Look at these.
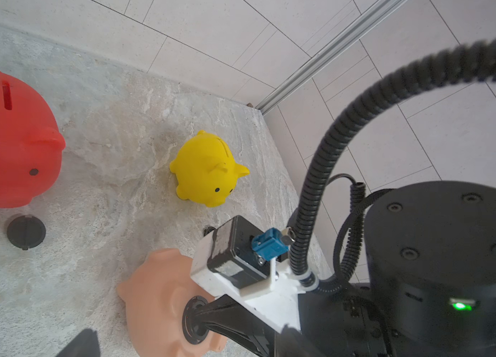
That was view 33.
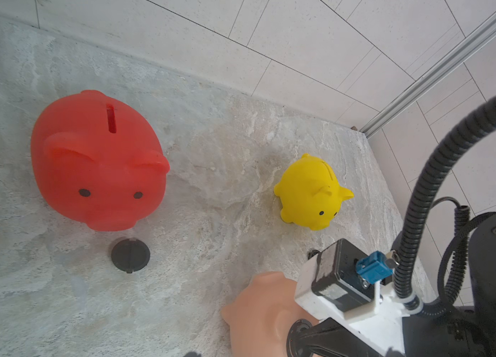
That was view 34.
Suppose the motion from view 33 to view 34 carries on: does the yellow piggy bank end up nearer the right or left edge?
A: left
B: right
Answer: B
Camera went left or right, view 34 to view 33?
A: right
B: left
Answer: A
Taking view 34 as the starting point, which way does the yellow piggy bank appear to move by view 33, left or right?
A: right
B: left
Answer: B
